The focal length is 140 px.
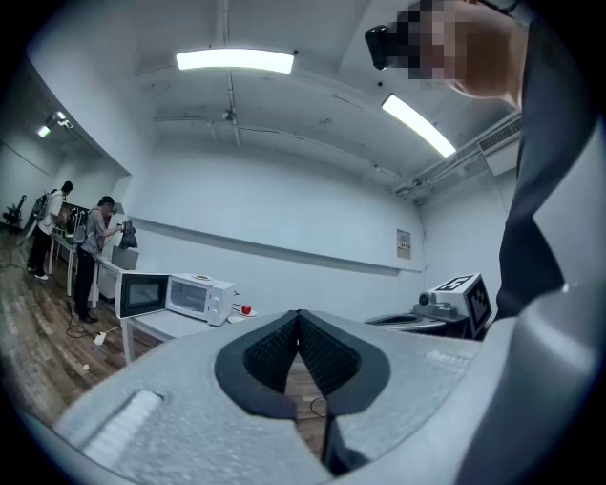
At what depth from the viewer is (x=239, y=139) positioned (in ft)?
6.35

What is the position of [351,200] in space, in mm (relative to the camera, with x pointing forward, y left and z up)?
(2394, -850, 724)

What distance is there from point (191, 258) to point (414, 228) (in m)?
4.20

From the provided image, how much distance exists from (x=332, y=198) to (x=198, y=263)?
2.28 metres

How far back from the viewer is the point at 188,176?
178.3cm

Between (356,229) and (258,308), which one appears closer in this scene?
(258,308)

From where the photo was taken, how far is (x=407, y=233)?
263.2 centimetres

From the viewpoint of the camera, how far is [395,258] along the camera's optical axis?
7.999 feet

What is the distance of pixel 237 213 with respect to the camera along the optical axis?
189.9cm

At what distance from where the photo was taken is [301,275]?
2.09 metres

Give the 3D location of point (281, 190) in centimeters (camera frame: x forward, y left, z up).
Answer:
(211.2, 33.4, 79.7)

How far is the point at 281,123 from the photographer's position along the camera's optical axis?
185.0 cm

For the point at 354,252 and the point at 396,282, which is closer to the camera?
the point at 354,252

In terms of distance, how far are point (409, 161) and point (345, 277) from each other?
243.3 cm

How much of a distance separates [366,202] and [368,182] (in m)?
0.48

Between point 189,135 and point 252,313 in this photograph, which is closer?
point 252,313

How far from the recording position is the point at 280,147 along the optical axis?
2.17 metres

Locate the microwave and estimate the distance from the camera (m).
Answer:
(196, 297), 0.995 m
